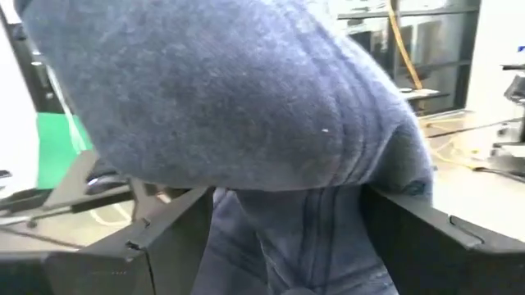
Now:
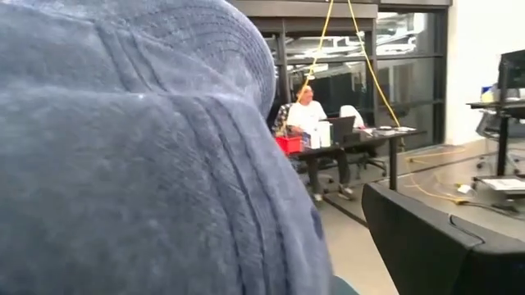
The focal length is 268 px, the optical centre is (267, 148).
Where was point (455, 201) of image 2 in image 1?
[471, 168]
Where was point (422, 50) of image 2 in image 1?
[452, 5]
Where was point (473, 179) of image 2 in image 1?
[493, 145]
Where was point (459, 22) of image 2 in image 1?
out of view
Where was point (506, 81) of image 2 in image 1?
out of view
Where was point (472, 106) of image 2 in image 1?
[504, 67]
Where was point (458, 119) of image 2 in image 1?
[481, 83]
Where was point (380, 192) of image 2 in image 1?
moved
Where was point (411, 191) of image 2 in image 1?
hidden
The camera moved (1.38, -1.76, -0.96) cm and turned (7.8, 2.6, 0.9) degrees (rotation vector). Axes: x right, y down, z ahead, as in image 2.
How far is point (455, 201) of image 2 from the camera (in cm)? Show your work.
Match in image 1: (471, 168)
Lens distortion: small
Corrected for the turn = (471, 168) rotated by (-7.8, -2.6, -0.9) degrees = (456, 201)
Disparity in x = 456 - 455 = 1 px, too small to triangulate
Estimated depth: about 303.3 cm
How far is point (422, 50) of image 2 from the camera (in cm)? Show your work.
Match in image 1: (452, 5)
Lens distortion: small
Corrected for the turn = (452, 5) rotated by (-7.8, -2.6, -0.9) degrees = (423, 50)
Disparity in x = 423 - 422 = 1 px, too small to triangulate
Estimated depth: about 486.7 cm
